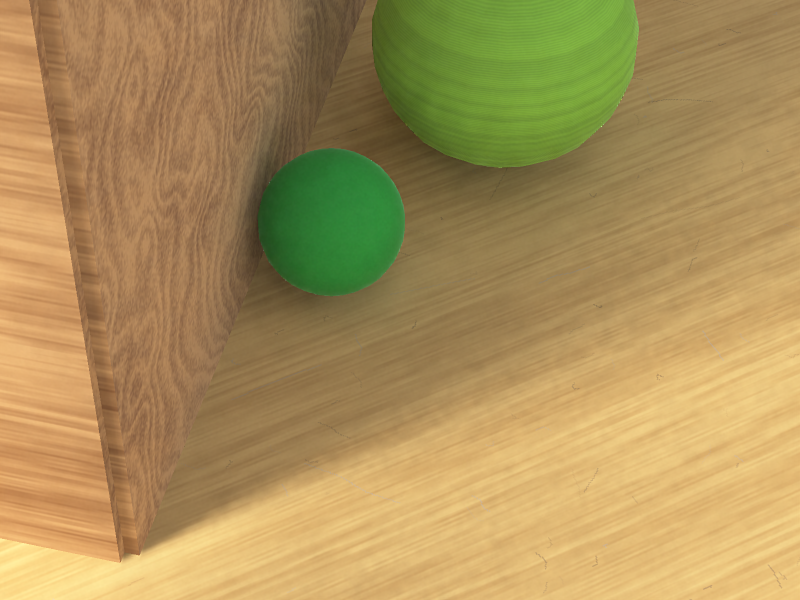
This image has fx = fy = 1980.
Query: Camera-wise, the ball at pixel (331, 222) or the spot at (25, 4), which is closer? Format: JSON
Result: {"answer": "spot at (25, 4)"}
Query: depth of the spot at (246, 435)
Report lengths in millimeters. Format: JSON
Result: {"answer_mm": 548}
Query: For this image, determine the depth of the spot at (209, 340). Report lengths in millimeters. Format: JSON
Result: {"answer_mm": 552}
Query: Is it more than 1000 mm from the camera to the spot at (223, 58)? Format: JSON
Result: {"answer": false}
Query: I want to know how far the spot at (253, 101) is from the camera. Report lengths in millimeters. Format: JSON
Result: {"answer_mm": 553}
